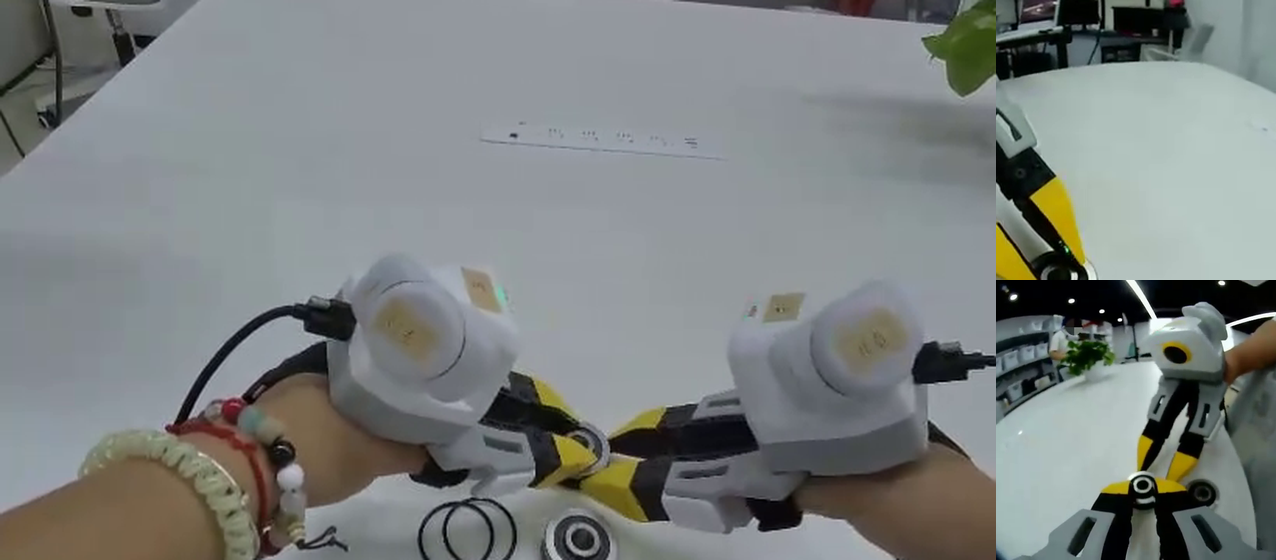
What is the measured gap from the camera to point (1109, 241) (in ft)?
0.523

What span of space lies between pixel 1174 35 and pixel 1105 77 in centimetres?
209.3

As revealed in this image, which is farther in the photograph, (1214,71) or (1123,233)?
(1214,71)

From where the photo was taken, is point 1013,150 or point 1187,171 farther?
point 1187,171

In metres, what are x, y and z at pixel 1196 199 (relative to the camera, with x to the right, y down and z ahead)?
(0.059, 0.053, 0.218)

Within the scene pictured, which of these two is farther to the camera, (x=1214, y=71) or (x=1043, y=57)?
(x=1043, y=57)

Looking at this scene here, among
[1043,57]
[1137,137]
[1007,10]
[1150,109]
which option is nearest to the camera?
[1137,137]

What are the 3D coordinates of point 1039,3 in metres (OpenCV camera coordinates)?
(-0.258, -0.446, 0.635)

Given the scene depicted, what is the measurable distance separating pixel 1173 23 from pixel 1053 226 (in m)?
2.533

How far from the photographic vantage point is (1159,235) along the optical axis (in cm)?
17.3

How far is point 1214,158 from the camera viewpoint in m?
0.293

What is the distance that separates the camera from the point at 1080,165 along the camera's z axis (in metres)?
0.235

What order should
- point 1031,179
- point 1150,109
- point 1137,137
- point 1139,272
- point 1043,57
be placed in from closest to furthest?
point 1031,179, point 1139,272, point 1137,137, point 1150,109, point 1043,57

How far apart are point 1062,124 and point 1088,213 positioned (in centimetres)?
16.6

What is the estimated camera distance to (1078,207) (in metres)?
0.184

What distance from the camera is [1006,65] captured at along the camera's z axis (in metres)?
2.968

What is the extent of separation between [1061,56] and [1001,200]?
674 millimetres

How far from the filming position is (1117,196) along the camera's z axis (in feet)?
0.669

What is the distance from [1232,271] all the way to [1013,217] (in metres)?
0.176

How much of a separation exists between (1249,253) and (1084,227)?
140 mm

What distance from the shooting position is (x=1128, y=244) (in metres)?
0.160

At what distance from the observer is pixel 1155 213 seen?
0.194 meters

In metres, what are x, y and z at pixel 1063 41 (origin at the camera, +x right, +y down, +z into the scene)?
(-0.206, -0.322, 0.702)
